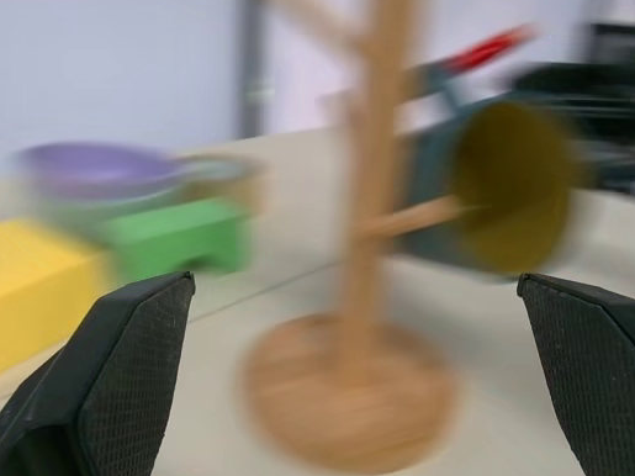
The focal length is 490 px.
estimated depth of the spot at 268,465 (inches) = 9.5
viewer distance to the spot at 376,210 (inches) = 8.9
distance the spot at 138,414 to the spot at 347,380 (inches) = 8.1
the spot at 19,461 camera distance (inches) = 2.1
